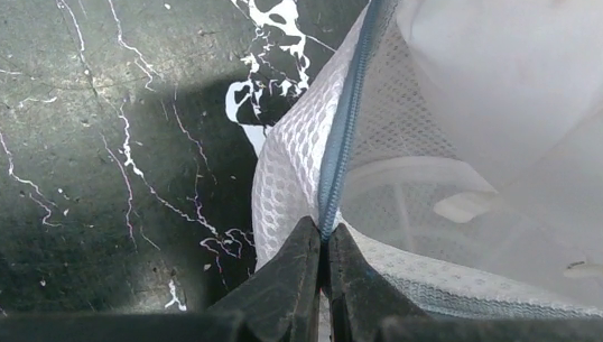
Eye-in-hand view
I need the actual distance from the spot at pixel (158,2) to the spot at pixel (160,91), not the on-screen one. Use a full sentence.
=> Measured point to point, the spot at pixel (158,2) and the spot at pixel (160,91) are 4.0 centimeters apart.
distance from camera to the spot at pixel (121,89)? Tell me briefly.
=> The depth of the spot at pixel (121,89) is 21.6 centimeters.
need distance the spot at pixel (133,232) to the spot at pixel (331,224)
Use a full sentence.
=> The spot at pixel (133,232) and the spot at pixel (331,224) sit about 12.3 centimeters from each other.
Give me the depth of the spot at pixel (158,2). Use a full sentence.
=> The camera sees the spot at pixel (158,2) at a depth of 22.4 centimeters.
Is the spot at pixel (160,91) in excess of 40 centimeters from the lens? Answer yes or no.
=> no
Would you say the spot at pixel (235,142) sits under 30 centimeters away from the camera? Answer yes or no.
=> yes
The spot at pixel (331,224) or the spot at pixel (133,232), farther from camera? Use a full sentence.
=> Of the spot at pixel (331,224) and the spot at pixel (133,232), the one farther from the camera is the spot at pixel (133,232).
From this vantage point, how far off is the spot at pixel (112,210)? Use a full sentence.
=> In camera coordinates, the spot at pixel (112,210) has a depth of 21.3 centimeters.
